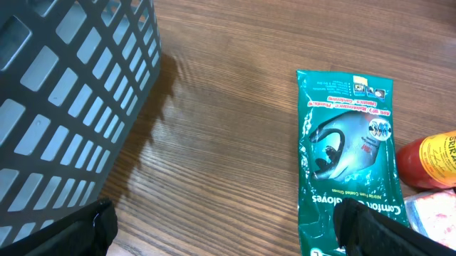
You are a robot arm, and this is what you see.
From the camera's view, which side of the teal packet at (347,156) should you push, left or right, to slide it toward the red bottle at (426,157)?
left
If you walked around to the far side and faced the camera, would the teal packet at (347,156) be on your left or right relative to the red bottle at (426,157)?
right
